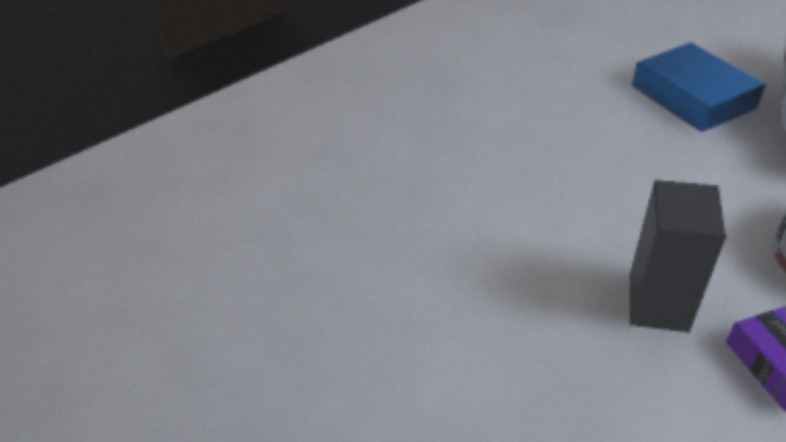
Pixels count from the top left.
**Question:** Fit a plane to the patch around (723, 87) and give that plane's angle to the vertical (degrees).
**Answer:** 89

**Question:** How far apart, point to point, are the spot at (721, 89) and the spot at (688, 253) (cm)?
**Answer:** 23.6

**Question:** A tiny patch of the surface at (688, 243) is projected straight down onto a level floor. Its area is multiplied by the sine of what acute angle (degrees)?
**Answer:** 1

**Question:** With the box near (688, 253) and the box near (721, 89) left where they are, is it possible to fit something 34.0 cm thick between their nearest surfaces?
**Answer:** nope

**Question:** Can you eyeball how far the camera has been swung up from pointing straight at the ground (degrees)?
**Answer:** 48

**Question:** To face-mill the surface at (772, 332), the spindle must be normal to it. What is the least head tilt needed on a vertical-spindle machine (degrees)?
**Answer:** 0

